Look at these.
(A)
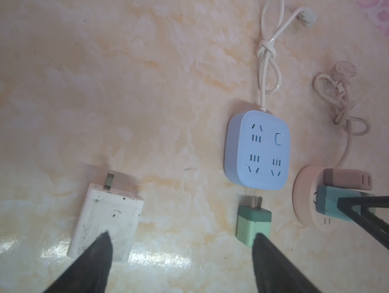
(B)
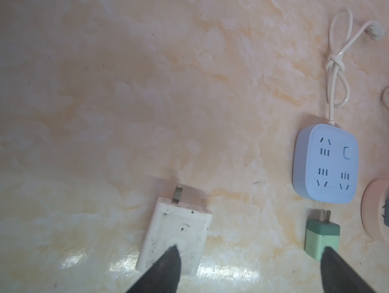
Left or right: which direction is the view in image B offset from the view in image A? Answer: left
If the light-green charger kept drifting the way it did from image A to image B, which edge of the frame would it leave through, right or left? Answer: right
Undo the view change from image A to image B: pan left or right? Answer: right
